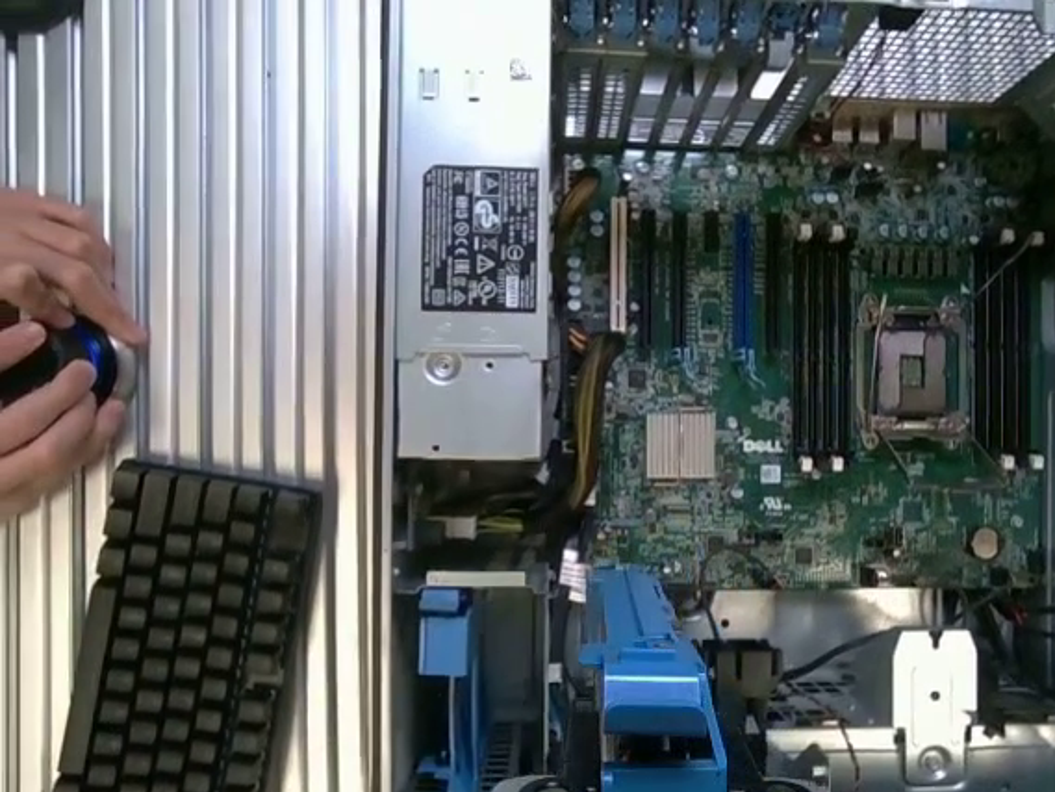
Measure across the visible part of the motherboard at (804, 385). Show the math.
Real size ≈ 28.9 cm
Endpoints: (800, 152), (808, 587)
Size in the image = √((808 - 800)² + (587 - 152)²) = 435 px
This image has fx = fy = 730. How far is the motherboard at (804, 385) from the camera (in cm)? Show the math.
Distance = focal length · real size / size in the image = 730 · 28.9 / 435 = 48.5 cm
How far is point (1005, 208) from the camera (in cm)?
48.8
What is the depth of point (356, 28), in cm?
48.0
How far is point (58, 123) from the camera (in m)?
0.47
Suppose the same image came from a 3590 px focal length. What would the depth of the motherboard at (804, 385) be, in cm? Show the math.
Distance = focal length · real size / size in the image = 3590 · 28.9 / 435 = 238.5 cm
